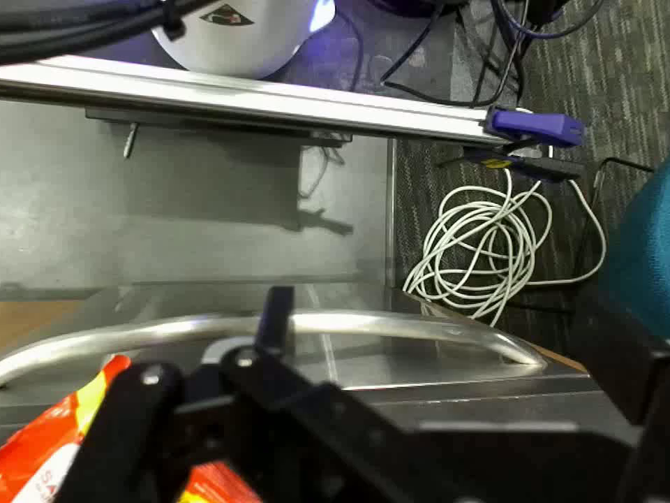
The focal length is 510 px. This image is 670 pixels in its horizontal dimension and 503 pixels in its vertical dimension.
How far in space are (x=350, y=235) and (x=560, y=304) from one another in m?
0.65

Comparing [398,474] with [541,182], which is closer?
[398,474]

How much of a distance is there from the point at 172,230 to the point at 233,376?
1267 millimetres

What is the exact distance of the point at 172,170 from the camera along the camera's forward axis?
1.31 m

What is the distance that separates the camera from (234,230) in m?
1.34

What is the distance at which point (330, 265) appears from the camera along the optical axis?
1392mm

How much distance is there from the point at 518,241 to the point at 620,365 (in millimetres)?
1367

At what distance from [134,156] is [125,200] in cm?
11.1

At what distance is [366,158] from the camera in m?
1.42

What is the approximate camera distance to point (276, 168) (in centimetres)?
136.5

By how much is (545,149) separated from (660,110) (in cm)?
55.8

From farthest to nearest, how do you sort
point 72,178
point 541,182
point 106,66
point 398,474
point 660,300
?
1. point 541,182
2. point 72,178
3. point 660,300
4. point 106,66
5. point 398,474

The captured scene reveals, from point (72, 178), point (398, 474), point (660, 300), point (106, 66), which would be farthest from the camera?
point (72, 178)

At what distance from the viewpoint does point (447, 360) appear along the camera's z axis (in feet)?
1.77

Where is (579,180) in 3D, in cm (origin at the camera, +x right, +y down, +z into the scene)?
(74.0, -21.4, 153.9)

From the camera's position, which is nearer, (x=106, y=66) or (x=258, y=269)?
(x=106, y=66)

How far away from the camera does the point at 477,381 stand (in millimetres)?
470

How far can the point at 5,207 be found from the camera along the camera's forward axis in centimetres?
122.3

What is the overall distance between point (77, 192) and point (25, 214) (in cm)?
12.5

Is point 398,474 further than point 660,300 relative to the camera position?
No

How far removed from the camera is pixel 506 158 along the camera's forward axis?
0.60 meters

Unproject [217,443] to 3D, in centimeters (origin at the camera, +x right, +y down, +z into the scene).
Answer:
(-2.6, 4.3, 11.3)

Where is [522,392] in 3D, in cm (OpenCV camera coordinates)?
(16.7, 12.6, 45.3)
